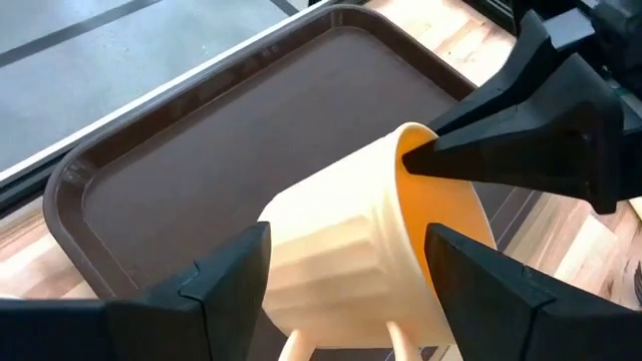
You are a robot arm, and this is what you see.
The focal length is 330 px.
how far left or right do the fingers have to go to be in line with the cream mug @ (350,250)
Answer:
left 1 mm
